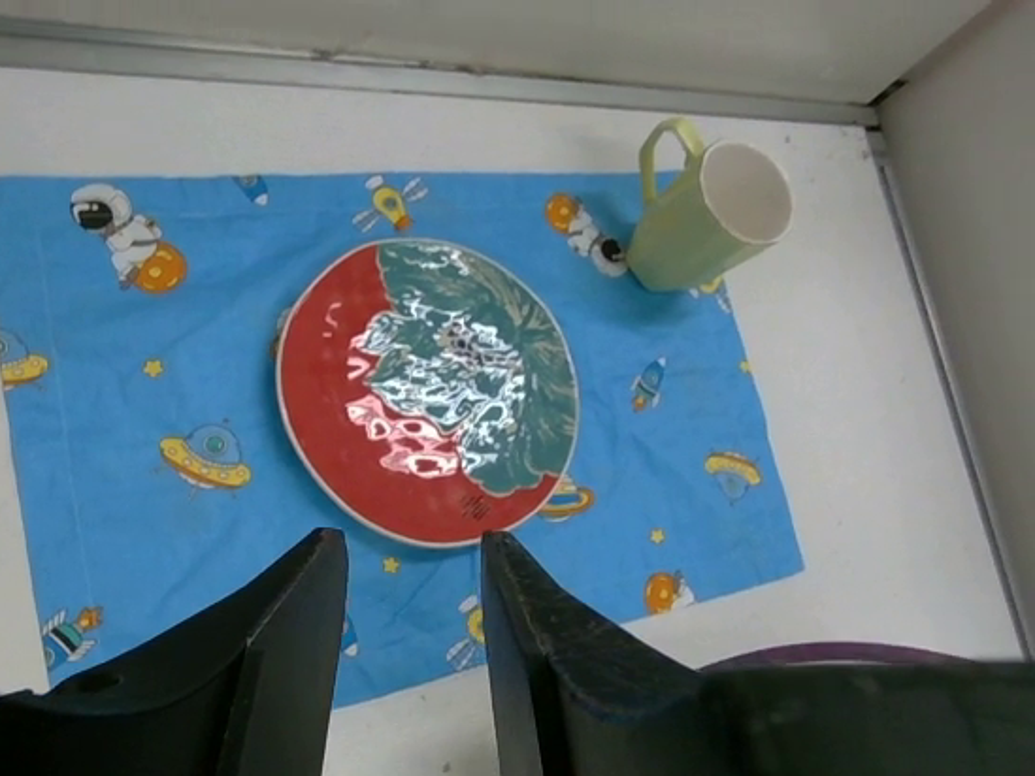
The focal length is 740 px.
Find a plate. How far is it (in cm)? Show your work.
Location: (428, 387)
Edges: (317, 280), (542, 505)
Size in pixels = √((542 - 317)² + (505 - 280)²) = 318 px
Physical size ≈ 21.3 cm
Distance = focal length · physical size / size in pixels = 740 · 21.3 / 318 = 49.6 cm
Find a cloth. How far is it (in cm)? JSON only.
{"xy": [144, 291], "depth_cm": 46.6}
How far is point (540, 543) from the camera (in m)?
0.525
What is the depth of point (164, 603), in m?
0.433
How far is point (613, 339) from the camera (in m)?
0.582
